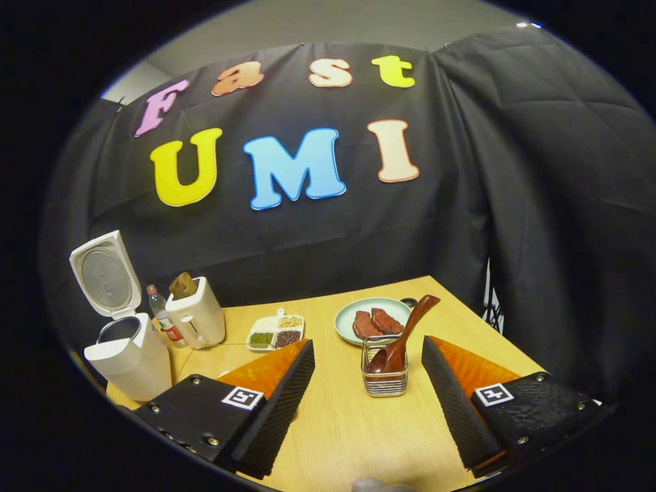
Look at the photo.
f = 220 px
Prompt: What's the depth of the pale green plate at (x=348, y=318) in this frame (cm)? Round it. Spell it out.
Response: Fifty-four centimetres

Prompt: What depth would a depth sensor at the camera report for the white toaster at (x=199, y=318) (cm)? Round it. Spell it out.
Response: Forty-five centimetres

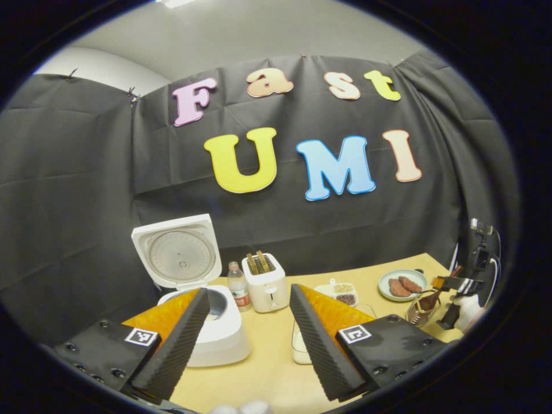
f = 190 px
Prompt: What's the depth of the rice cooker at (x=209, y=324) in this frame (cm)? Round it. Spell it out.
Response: Thirty-three centimetres

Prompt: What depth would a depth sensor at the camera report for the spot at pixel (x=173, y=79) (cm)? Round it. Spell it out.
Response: One hundred ninety centimetres

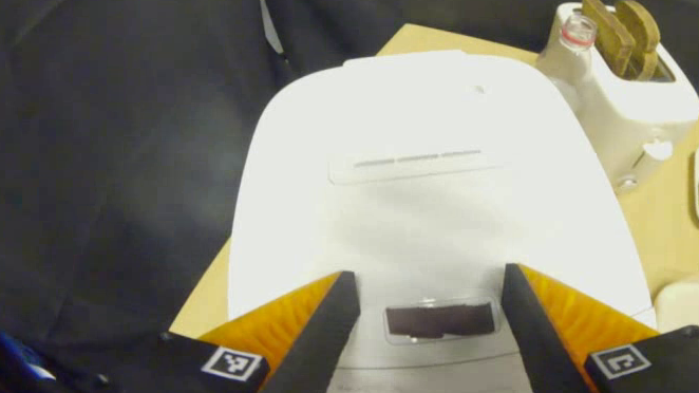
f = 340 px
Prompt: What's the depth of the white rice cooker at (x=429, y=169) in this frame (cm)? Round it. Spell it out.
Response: Twenty-one centimetres

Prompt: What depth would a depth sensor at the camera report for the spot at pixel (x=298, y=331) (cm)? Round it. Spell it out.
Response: Eleven centimetres

